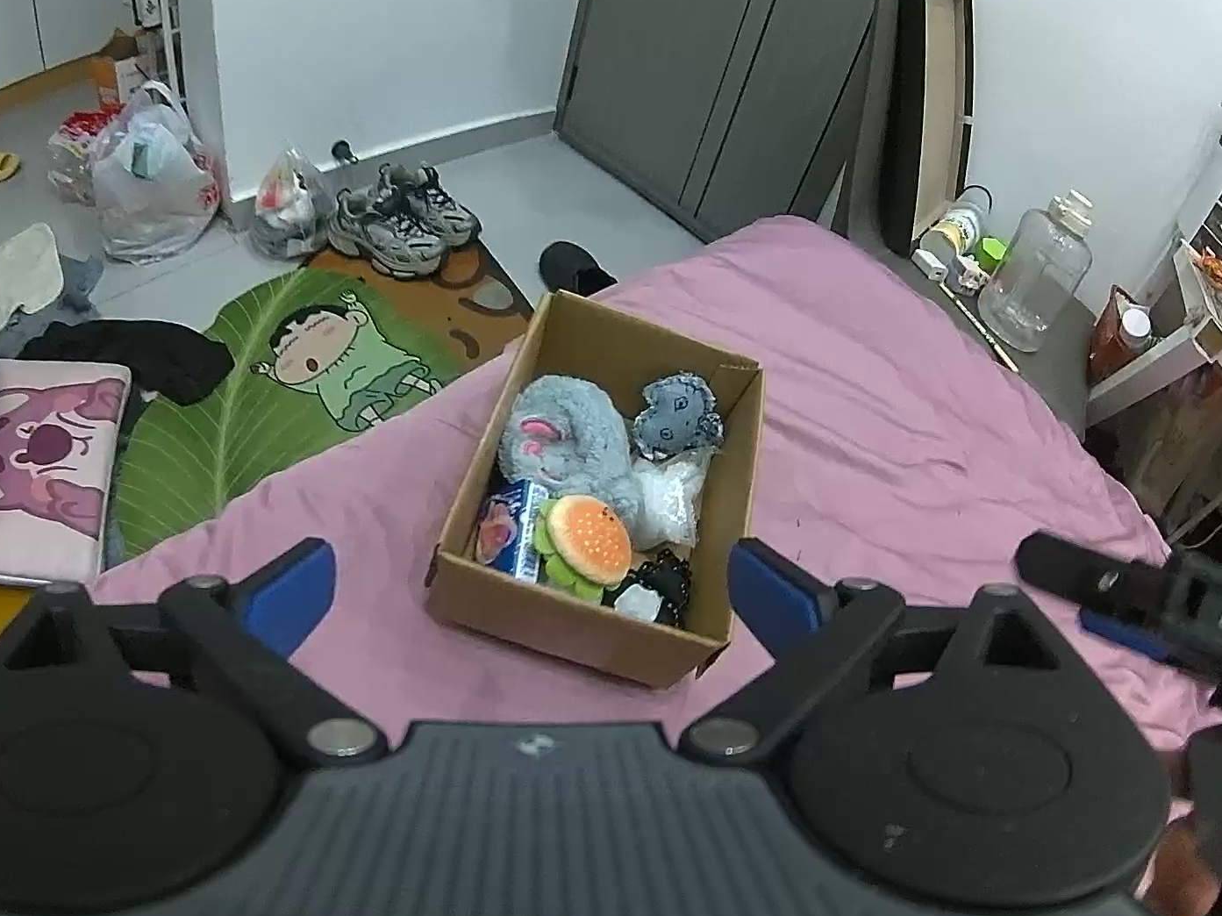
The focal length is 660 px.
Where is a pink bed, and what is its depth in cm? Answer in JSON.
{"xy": [893, 420], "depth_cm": 51.4}
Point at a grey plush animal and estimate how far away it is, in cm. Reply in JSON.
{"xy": [568, 438], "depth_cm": 38.8}
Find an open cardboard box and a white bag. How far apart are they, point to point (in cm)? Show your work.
Open cardboard box: at (586, 648), depth ≈ 32.3 cm
White bag: at (669, 499), depth ≈ 38.2 cm
Difference in the image plane ≈ 8.8 cm
Depth difference = 38.2 − 32.3 = 5.9 cm
Straight-line distance = √(difference in the image plane² + depth difference²) = √(8.8² + 5.9²) = 10.6 cm
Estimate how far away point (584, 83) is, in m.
1.529
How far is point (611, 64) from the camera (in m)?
1.444
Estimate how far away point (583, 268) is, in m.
1.221
